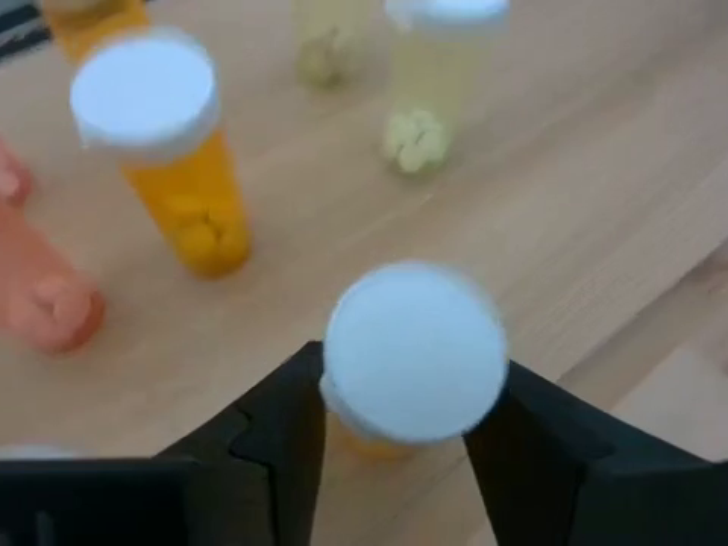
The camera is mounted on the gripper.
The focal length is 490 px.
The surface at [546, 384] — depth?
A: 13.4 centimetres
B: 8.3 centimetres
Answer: B
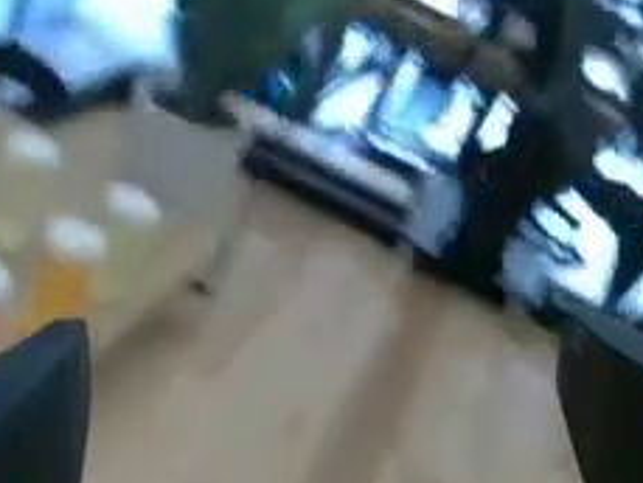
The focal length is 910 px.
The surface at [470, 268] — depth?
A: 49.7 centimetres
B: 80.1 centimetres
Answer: B
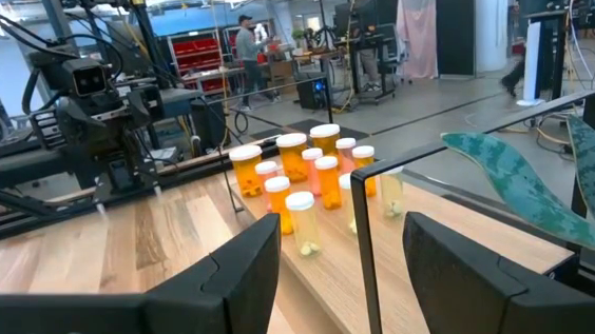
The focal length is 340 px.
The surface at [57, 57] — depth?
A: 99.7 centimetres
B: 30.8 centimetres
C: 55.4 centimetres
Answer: C
